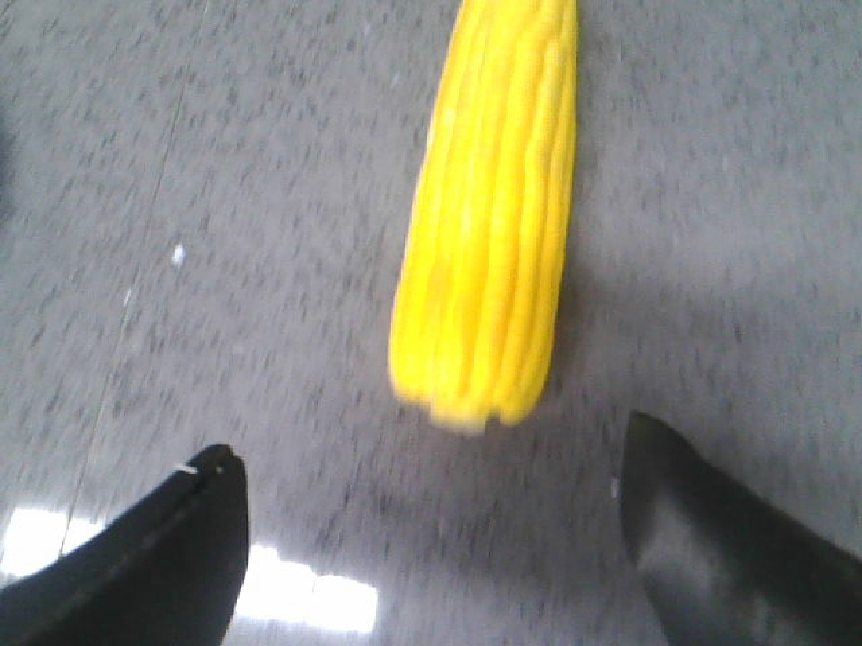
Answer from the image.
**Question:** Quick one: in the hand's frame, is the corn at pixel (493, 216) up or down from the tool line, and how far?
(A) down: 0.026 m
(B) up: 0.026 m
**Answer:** (B)

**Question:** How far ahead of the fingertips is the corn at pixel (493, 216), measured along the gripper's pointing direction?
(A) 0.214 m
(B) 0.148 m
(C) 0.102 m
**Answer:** (C)

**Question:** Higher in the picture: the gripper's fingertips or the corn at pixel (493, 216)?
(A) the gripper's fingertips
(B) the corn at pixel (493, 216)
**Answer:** (B)

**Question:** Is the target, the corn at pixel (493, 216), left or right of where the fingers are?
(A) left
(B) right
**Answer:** (B)

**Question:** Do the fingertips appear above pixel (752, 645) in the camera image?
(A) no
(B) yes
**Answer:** (B)

